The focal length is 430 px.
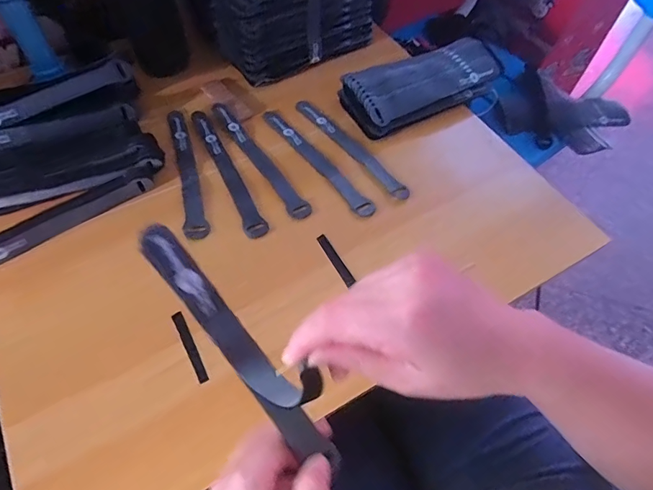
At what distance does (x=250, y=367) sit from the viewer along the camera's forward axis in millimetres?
272

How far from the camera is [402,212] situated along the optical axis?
478 mm

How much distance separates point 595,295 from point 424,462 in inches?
33.03

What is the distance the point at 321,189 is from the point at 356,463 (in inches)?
11.73

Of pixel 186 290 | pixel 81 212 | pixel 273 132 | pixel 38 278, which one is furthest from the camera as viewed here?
pixel 273 132

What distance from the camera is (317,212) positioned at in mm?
483

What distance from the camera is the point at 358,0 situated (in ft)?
2.058

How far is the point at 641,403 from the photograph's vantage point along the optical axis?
26.5cm

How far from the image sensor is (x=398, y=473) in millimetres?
444

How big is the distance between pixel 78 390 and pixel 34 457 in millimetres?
62

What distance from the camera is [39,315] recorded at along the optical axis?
41.4cm

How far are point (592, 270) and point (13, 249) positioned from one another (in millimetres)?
1213

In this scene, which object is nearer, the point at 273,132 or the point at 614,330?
the point at 273,132

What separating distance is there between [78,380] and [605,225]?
1365 mm

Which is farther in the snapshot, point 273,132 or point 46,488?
point 273,132

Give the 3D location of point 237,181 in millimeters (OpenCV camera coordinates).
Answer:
(-105, -75, 504)

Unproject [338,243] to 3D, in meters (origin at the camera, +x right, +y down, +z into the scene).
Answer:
(0.012, -0.002, 0.459)

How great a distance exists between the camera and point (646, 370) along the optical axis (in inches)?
11.40

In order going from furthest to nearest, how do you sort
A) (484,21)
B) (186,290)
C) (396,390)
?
(484,21) → (186,290) → (396,390)

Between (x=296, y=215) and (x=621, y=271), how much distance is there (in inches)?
41.00

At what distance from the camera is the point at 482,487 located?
1.397 feet

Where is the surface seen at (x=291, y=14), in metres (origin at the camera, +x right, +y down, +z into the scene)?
(-0.046, -0.304, 0.568)

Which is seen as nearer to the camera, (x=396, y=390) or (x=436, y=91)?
(x=396, y=390)
